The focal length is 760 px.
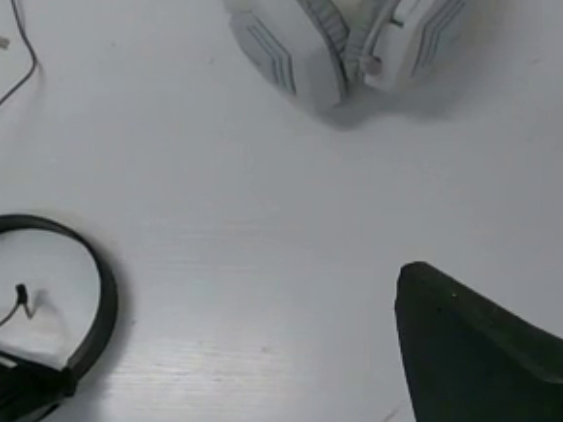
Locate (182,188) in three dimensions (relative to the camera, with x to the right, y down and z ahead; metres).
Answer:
(-0.075, -0.017, 0.566)

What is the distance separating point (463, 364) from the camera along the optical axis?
4.56 inches

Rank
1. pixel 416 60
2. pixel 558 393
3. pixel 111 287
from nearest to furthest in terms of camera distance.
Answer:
pixel 558 393, pixel 416 60, pixel 111 287

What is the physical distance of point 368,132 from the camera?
21.69 inches

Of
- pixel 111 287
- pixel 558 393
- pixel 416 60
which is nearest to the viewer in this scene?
pixel 558 393

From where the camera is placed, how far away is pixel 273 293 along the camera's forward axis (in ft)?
1.74

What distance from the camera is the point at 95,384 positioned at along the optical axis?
0.54 m

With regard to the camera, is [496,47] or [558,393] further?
[496,47]

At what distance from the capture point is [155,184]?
22.51 inches

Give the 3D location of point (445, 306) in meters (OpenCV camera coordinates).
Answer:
(0.025, 0.015, 0.123)

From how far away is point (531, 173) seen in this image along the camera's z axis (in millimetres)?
521

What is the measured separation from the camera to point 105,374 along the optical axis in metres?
0.54

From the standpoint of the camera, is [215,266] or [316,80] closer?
[316,80]

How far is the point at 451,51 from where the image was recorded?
0.56 m

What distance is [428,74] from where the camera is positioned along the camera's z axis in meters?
0.56

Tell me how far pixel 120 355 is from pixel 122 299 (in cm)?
4.0

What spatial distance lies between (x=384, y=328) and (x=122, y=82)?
11.10 inches

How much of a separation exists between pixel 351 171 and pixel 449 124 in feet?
0.25

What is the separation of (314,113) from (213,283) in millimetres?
145

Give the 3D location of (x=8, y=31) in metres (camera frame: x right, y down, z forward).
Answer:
(-0.241, -0.158, 0.643)

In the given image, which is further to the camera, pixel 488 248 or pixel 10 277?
pixel 10 277

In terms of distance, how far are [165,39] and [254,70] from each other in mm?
84

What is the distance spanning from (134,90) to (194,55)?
0.06 metres
